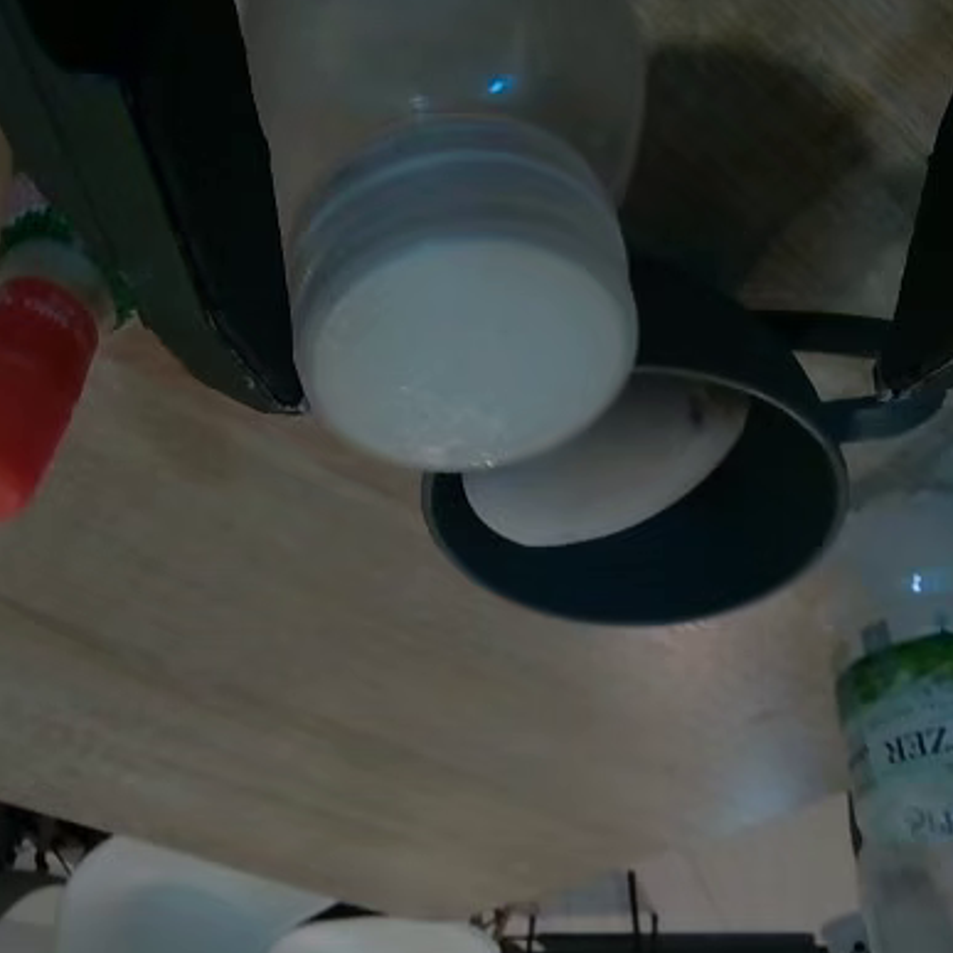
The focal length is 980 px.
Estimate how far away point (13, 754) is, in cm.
55.8
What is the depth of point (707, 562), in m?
0.274
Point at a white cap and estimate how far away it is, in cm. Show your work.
Pixel: (466, 323)
Edges: (449, 120), (476, 467)
Apparent size = √((476 − 449)² + (467 − 120)²) = 348 px
True size ≈ 4.0 cm
Depth = focal length × true size ÷ apparent size = 980 × 4.0 ÷ 348 = 11.3 cm
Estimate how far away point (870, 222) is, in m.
0.238
